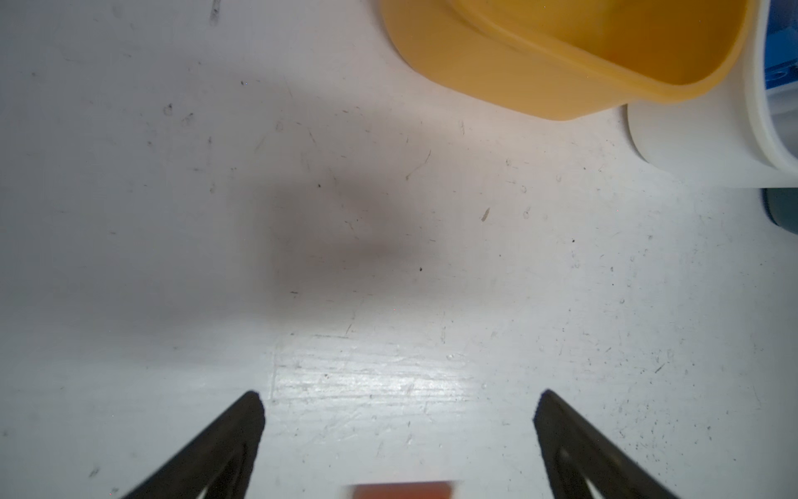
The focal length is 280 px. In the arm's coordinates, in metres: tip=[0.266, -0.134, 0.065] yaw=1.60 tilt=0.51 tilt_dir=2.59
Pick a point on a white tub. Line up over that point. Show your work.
White tub: at (691, 142)
Going straight down, the gripper lands at: (363, 341)
Error right in the picture ~ 0.180 m
Error up in the picture ~ 0.100 m
Picture right, in the arm's axes = (cos(yaw), sin(yaw)) = (cos(1.60), sin(1.60)) = (-0.029, 1.000)
Picture up, in the arm's axes = (-sin(yaw), cos(yaw)) = (-1.000, -0.029)
Move = error right * picture right + error up * picture up = 0.180 * (-0.029, 1.000) + 0.100 * (-1.000, -0.029) = (-0.105, 0.177) m
Goal = tip + move = (0.266, -0.134) + (-0.105, 0.177) = (0.161, 0.043) m
Length of the move = sqrt((-0.105)**2 + 0.177**2) = 0.206 m
Lined up to begin with (within 0.02 m)? 0.206 >= 0.02, so no
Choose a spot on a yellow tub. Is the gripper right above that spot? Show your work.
Yellow tub: at (539, 78)
Going straight down, the gripper lands at: (363, 341)
Error right in the picture ~ 0.065 m
Error up in the picture ~ 0.112 m
Picture right, in the arm's axes = (cos(yaw), sin(yaw)) = (cos(1.60), sin(1.60)) = (-0.029, 1.000)
Picture up, in the arm's axes = (-sin(yaw), cos(yaw)) = (-1.000, -0.029)
Move = error right * picture right + error up * picture up = 0.065 * (-0.029, 1.000) + 0.112 * (-1.000, -0.029) = (-0.114, 0.062) m
Goal = tip + move = (0.266, -0.134) + (-0.114, 0.062) = (0.152, -0.072) m
Length of the move = sqrt((-0.114)**2 + 0.062**2) = 0.130 m
Lined up (within 0.02 m)? 0.130 >= 0.02, so no
